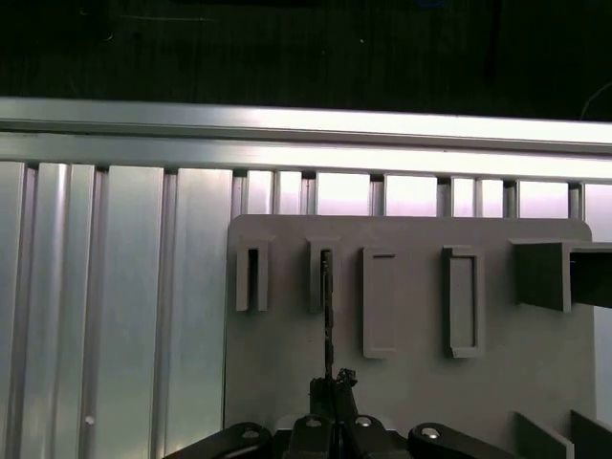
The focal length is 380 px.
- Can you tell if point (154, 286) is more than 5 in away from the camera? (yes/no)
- yes
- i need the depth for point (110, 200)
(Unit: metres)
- around 0.214 m
